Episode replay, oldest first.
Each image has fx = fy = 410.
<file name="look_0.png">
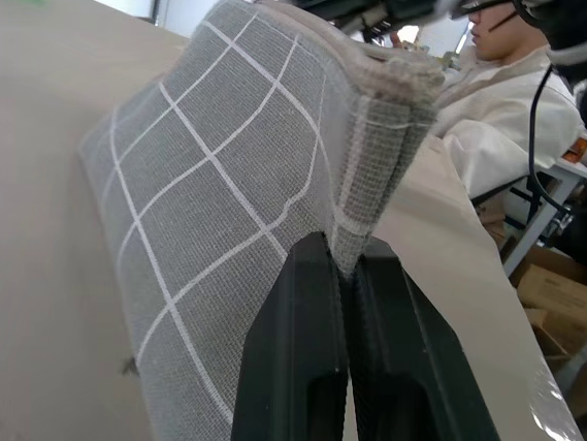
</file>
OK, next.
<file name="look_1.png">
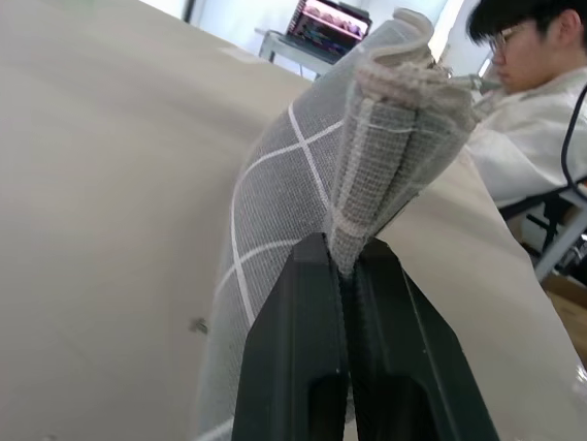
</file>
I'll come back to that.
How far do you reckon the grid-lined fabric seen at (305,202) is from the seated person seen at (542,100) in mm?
919
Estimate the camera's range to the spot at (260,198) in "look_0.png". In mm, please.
132
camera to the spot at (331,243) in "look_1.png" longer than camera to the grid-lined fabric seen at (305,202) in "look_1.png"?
no
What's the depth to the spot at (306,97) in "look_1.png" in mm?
150
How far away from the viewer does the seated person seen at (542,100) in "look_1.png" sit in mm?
835
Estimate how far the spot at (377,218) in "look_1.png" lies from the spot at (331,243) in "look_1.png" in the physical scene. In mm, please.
9
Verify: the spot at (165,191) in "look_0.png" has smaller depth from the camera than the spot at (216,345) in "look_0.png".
no
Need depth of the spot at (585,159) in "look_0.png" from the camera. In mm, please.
1129
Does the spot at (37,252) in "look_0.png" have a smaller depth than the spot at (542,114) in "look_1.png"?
yes
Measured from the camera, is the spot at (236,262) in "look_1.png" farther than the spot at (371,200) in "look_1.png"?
yes
